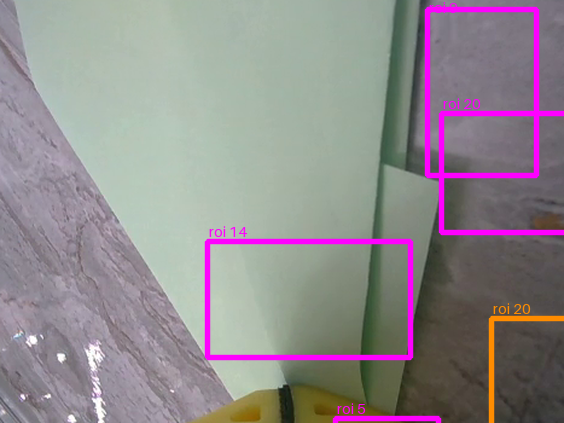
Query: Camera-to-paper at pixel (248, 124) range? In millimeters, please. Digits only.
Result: 76
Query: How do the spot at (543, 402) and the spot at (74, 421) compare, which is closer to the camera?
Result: spot at (543, 402)
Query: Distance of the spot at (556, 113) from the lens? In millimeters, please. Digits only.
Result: 50
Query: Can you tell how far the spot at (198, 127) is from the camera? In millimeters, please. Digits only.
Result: 84
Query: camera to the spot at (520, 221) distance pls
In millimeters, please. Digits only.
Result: 55
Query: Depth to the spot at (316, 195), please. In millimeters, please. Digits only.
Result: 72
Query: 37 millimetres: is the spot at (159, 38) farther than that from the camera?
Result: yep
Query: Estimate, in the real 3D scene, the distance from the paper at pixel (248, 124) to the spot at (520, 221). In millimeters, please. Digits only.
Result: 42
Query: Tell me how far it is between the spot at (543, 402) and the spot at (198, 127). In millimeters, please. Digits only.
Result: 68
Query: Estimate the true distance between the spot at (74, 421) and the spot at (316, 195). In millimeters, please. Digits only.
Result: 174
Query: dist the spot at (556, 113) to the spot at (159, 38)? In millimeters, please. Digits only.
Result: 64
